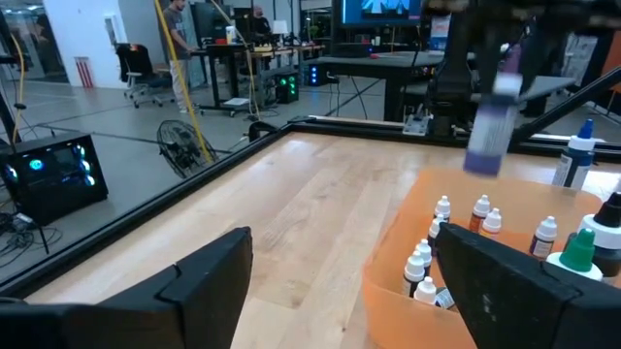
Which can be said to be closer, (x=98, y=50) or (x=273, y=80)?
(x=273, y=80)

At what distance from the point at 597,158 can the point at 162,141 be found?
2126 mm

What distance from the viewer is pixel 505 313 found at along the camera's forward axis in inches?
2.87

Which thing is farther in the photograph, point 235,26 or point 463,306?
point 235,26

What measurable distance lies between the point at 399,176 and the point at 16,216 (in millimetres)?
2205

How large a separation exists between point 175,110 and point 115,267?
441.5 centimetres

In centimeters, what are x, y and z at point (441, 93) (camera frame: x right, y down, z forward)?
(26.2, -17.2, 63.8)

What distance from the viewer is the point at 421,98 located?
3.305 feet

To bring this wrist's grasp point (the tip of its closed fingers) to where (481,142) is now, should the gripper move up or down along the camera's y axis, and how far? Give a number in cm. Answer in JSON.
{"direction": "up", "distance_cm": 5.4}

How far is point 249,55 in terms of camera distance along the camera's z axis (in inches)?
141.50

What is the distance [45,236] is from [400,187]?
6.751ft

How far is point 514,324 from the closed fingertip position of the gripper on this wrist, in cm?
5.5

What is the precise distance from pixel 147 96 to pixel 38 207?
10.830 ft

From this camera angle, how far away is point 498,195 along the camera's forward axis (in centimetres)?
38.4

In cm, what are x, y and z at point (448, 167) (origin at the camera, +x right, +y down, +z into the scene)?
(25.6, -2.0, 59.1)

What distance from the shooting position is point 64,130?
10.985ft

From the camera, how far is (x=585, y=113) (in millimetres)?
3847

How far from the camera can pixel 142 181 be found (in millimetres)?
2313

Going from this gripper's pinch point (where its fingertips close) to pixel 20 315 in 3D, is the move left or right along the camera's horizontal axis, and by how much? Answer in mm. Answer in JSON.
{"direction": "left", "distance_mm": 43}

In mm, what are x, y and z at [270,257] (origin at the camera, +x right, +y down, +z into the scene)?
(-50, 92, 363)

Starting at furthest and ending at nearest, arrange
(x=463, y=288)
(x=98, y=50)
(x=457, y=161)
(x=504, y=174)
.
(x=98, y=50)
(x=457, y=161)
(x=504, y=174)
(x=463, y=288)

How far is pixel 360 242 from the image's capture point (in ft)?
1.264

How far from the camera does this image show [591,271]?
0.607 feet

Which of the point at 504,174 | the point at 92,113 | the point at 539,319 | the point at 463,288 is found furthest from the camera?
the point at 92,113

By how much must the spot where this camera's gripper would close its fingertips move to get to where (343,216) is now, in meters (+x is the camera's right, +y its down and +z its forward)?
(0.033, 0.035, 0.330)

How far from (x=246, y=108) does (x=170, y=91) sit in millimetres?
1775
